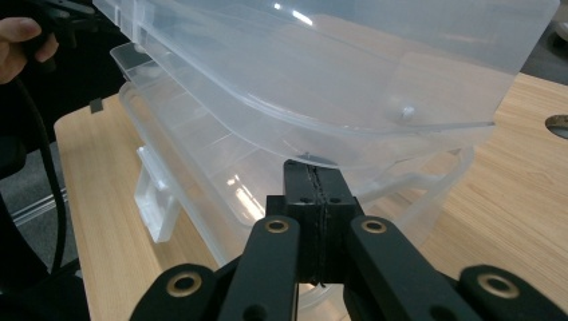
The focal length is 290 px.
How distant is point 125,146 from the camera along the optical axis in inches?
16.47

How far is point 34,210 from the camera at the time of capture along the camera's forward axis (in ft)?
4.129

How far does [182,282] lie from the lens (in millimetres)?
58

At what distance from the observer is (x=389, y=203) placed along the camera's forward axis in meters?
0.288

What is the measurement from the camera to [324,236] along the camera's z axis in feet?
0.272

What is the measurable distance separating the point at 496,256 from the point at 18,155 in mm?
587

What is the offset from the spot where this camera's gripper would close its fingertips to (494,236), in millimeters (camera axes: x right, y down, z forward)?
(177, 60, 142)

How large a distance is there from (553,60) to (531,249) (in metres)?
1.731

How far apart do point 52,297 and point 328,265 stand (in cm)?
40.1

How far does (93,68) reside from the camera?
31.96 inches

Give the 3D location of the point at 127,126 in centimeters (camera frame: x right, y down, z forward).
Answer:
(-24.4, -5.3, 45.5)

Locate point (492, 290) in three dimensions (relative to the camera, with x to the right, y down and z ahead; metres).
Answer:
(0.038, 0.024, 0.053)

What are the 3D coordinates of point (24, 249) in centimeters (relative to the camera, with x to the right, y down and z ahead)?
(-41.7, 14.4, 46.6)

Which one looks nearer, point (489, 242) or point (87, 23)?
point (489, 242)

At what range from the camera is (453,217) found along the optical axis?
272 millimetres

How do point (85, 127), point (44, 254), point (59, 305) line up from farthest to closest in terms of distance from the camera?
point (44, 254)
point (85, 127)
point (59, 305)

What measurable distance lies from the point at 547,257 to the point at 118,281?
0.372 metres

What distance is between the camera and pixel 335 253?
0.083 m

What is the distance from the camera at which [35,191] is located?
1339mm

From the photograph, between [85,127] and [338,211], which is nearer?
[338,211]

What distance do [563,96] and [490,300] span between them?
466 mm

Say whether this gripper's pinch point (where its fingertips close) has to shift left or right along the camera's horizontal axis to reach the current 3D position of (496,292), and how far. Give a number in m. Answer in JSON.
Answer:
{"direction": "right", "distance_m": 0.030}

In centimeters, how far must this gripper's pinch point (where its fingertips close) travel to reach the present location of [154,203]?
19.1

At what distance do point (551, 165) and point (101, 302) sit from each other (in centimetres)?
45.9

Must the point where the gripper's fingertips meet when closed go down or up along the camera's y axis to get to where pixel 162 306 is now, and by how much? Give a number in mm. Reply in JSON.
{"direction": "down", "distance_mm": 19}

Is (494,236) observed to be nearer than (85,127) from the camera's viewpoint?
Yes

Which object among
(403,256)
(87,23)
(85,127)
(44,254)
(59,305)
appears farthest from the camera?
(44,254)
